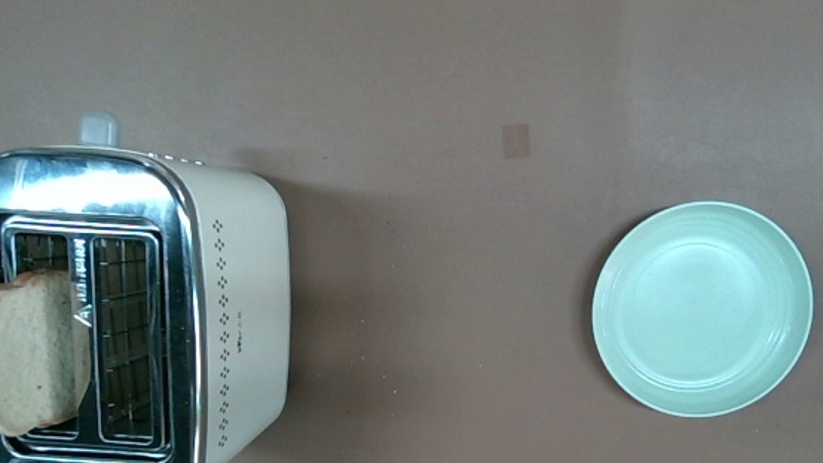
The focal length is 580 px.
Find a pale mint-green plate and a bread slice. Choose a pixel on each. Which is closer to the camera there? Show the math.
Pale mint-green plate: at (701, 319), depth ≈ 53.5 cm
Bread slice: at (45, 343), depth ≈ 37.4 cm
Comparison: 37.4 < 53.5
Closer to the camera: bread slice
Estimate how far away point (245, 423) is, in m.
0.458
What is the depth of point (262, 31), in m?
0.517
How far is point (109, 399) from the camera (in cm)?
38.9
